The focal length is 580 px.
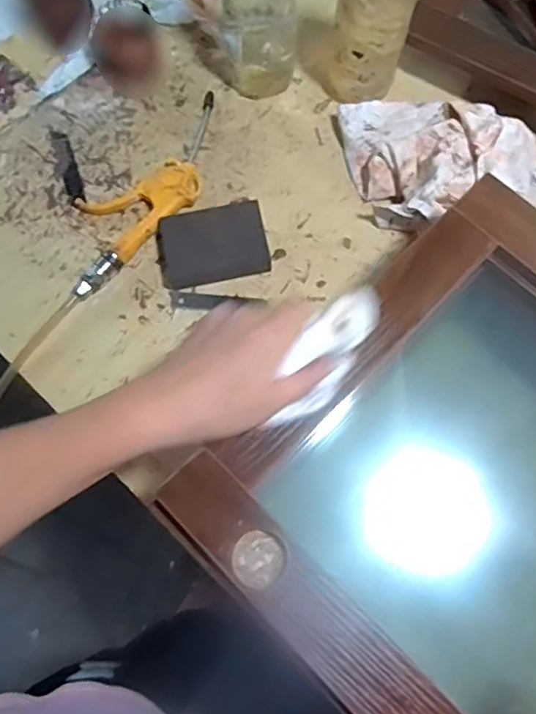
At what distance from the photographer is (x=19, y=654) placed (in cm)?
132.1

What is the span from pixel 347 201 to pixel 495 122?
15.8 centimetres

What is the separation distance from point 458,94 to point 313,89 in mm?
164

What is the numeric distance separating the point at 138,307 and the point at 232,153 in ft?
0.654

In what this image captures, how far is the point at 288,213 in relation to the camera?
603 mm

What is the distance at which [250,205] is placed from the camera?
1.886 ft

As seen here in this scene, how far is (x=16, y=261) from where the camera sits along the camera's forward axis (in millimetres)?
595

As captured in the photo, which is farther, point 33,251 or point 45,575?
point 45,575

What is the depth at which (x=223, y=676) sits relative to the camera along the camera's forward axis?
1.144m

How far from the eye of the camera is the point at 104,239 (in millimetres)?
600

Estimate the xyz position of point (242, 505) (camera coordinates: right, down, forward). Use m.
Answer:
(-0.016, 0.096, 0.379)

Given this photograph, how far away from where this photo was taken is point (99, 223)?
603mm

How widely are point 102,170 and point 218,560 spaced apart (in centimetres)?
43.8

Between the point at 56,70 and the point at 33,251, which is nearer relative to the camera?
the point at 33,251

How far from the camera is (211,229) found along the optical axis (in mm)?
578

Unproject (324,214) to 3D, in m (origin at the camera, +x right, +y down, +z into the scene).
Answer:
(0.058, -0.148, 0.604)

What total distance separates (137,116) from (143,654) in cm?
93.2

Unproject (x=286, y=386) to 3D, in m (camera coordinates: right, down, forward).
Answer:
(0.012, 0.019, 0.380)

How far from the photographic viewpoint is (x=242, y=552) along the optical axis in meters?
0.379

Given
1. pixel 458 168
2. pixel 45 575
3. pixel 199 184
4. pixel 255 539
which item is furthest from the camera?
pixel 45 575

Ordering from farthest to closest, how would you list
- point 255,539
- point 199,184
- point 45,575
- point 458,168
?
point 45,575
point 199,184
point 458,168
point 255,539

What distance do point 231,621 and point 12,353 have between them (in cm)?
79.2

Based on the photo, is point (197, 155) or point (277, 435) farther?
point (197, 155)
